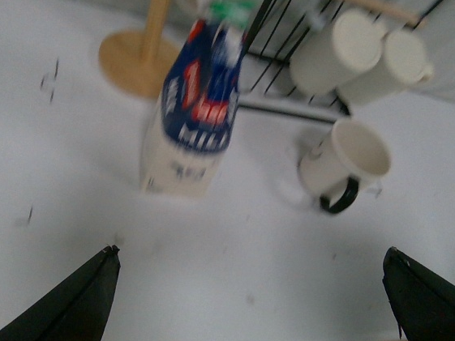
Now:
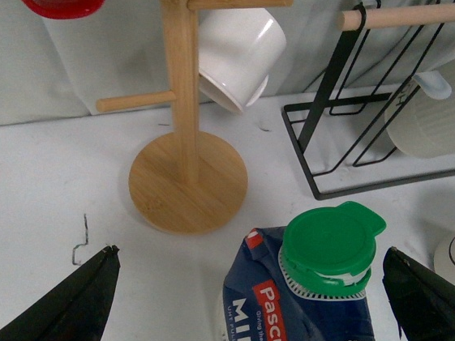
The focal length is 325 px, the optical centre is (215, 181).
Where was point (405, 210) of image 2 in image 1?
[291, 133]
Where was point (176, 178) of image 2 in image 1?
[137, 57]
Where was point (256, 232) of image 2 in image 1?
[197, 26]
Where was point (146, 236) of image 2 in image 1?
[104, 88]
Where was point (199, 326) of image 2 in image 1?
[131, 152]
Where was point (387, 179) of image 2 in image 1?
[284, 111]
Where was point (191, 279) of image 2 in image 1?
[131, 123]
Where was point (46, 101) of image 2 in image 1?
out of view
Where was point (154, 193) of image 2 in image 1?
[118, 61]
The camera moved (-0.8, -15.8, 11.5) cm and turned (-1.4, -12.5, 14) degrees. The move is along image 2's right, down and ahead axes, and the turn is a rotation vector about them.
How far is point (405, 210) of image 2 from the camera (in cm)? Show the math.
Same point in image 1: (291, 133)
Lens distortion: small
Without the rotation = (291, 133) rotated by (1.4, 12.5, -14) degrees = (354, 94)
Disparity in y = 94 - 210 = -116 px
Pixels from centre = 94 - 181 = -87 px
Depth = (focal length * move down - pixels from centre * move ahead) / disparity = (325 * (-15.8) - (-87) * 11.5) / (-116) = (-5135 - (-1000.5)) / (-116) = -4134.5 / (-116) = 35.6 cm
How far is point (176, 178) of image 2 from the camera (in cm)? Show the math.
Same point in image 1: (137, 57)
Lens distortion: small
Without the rotation = (137, 57) rotated by (1.4, 12.5, -14) degrees = (181, 66)
Disparity in y = 66 - 178 = -112 px
Pixels from centre = 66 - 181 = -115 px
Depth = (focal length * move down - pixels from centre * move ahead) / disparity = (325 * (-15.8) - (-115) * 11.5) / (-112) = (-5135 - (-1322.5)) / (-112) = -3812.5 / (-112) = 34.0 cm
